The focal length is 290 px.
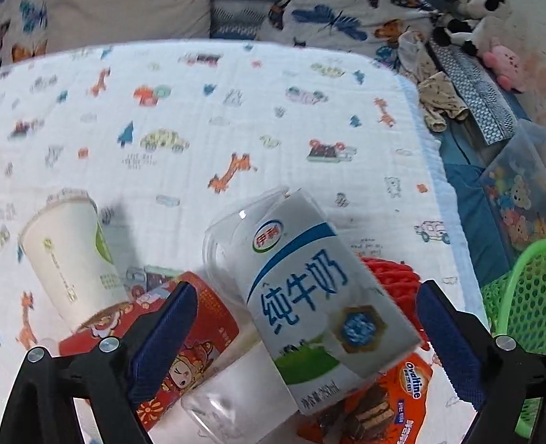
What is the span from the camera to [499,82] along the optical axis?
2.412 feet

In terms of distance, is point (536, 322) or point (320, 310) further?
point (536, 322)

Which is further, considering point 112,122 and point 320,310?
point 112,122

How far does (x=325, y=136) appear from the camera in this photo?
1.021 feet

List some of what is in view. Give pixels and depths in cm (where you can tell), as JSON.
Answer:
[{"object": "milk carton", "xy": [320, 304], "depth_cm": 13.1}, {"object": "clear plastic cup", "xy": [234, 394]}]

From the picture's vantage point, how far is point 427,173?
315mm

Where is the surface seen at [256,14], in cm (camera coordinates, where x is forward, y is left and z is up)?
(86.8, 8.0, 74.3)

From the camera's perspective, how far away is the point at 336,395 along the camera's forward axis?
0.11 metres

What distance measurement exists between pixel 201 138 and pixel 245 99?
7.5 centimetres

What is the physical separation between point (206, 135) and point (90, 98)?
0.548ft

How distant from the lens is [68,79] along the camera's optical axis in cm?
29.2

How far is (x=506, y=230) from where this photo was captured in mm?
650

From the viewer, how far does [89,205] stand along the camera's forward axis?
0.19 metres

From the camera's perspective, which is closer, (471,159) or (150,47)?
(150,47)

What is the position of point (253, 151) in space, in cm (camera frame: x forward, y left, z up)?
(28.7, 2.0, 7.0)

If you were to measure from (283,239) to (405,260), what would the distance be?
0.543ft

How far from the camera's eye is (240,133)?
0.29 m

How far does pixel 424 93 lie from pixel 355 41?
291mm
